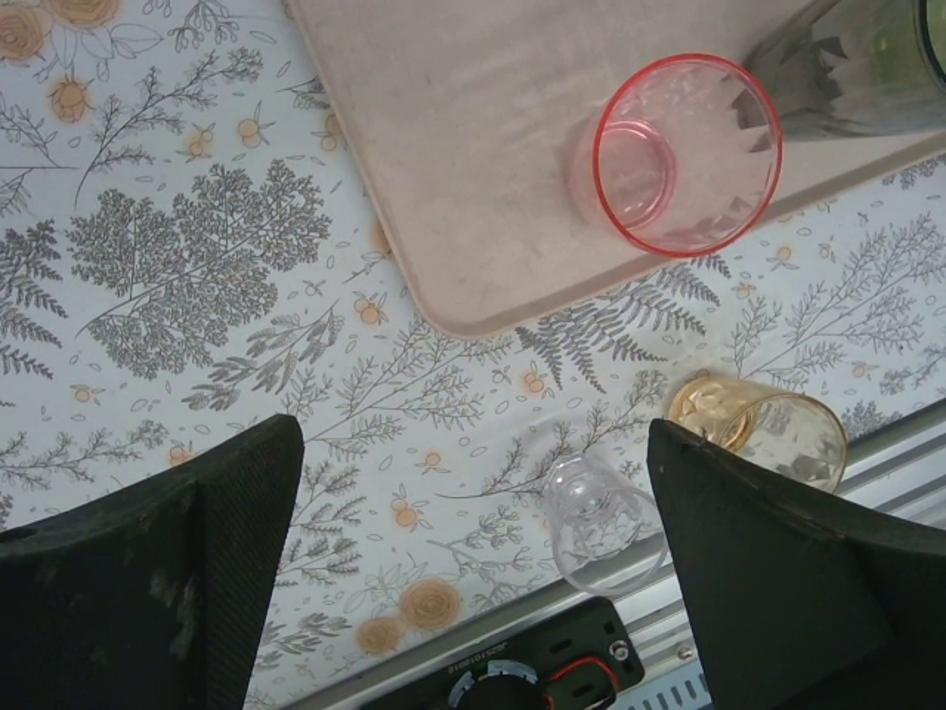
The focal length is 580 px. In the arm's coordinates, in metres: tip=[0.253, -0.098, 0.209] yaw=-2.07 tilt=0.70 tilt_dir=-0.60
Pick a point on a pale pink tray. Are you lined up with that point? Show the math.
Pale pink tray: at (461, 96)
Spot straight below the gripper: (449, 333)
Error right in the picture ≈ 0.009 m
Error up in the picture ≈ 0.130 m
Picture right, in the arm's axes = (cos(yaw), sin(yaw)) = (cos(-2.07), sin(-2.07)) = (-0.479, -0.878)
Picture up, in the arm's axes = (-sin(yaw), cos(yaw)) = (0.878, -0.479)
Move = error right · picture right + error up · picture up = 0.009 · (-0.479, -0.878) + 0.130 · (0.878, -0.479) = (0.110, -0.070) m
Goal = tip + move = (0.253, -0.098) + (0.110, -0.070) = (0.363, -0.168) m
Distance to move = √(0.110² + (-0.070)²) = 0.130 m
Lined up (within 0.02 m)? 0.130 ≥ 0.02, so no
